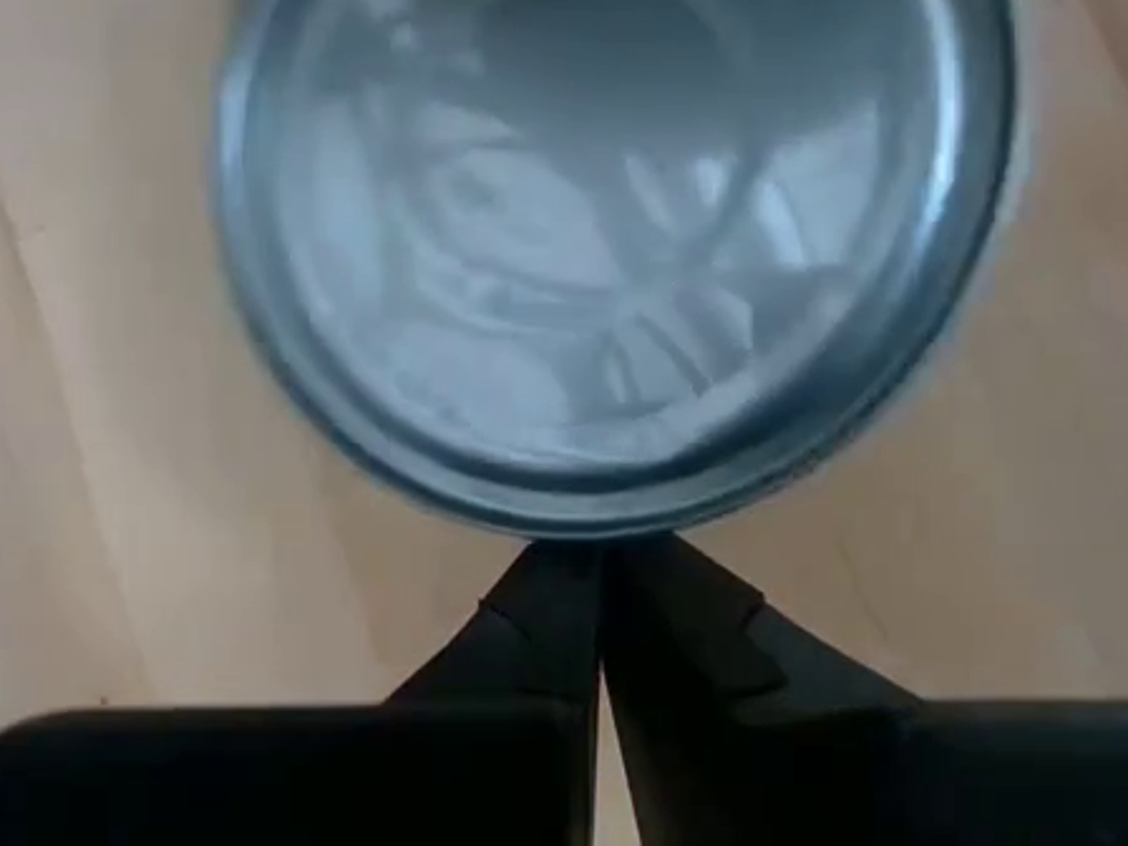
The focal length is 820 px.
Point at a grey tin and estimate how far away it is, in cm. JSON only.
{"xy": [615, 164], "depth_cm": 9.4}
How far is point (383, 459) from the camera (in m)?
0.09
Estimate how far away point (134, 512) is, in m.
0.14
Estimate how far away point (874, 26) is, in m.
0.09
